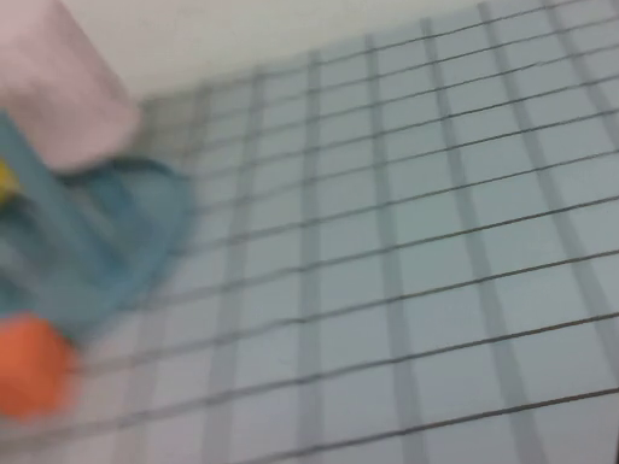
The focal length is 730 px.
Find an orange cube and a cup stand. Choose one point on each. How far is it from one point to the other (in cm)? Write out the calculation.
Orange cube: pixel (31, 364), depth ≈ 36.5 cm
Cup stand: pixel (89, 233), depth ≈ 42.0 cm
Gap across the image ≈ 6.6 cm
Depth gap = 42.0 − 36.5 = 5.5 cm
Total distance = √(gap across the image² + depth gap²) = √(6.6² + 5.5²) = 8.6 cm
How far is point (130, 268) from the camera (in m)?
0.440
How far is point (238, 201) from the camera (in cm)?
46.5
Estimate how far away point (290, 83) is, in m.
0.554
